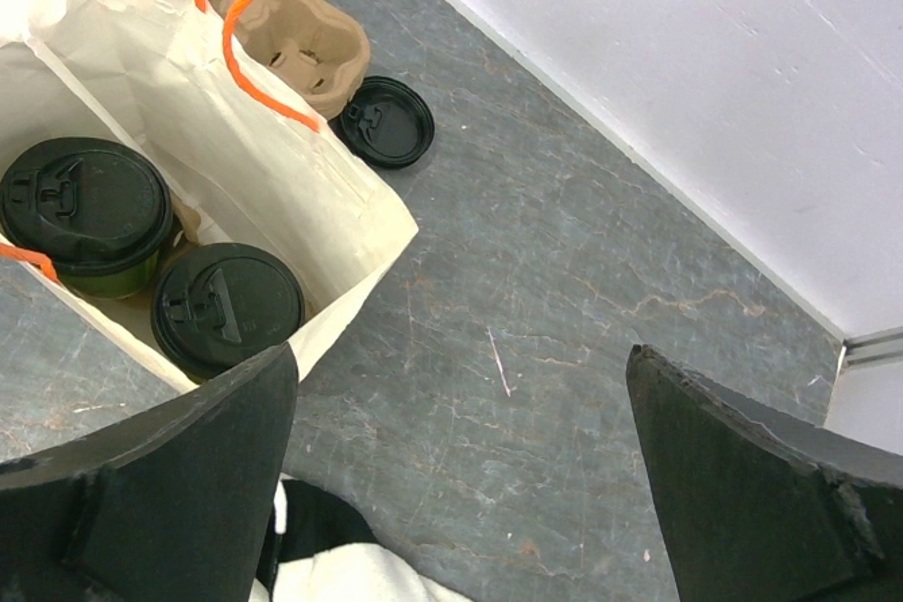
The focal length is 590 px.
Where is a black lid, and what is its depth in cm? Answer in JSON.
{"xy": [81, 195], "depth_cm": 34.0}
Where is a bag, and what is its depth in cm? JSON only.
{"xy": [54, 51], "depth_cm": 29.2}
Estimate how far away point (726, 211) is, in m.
0.703
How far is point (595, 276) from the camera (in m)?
0.625
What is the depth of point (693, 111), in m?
0.636
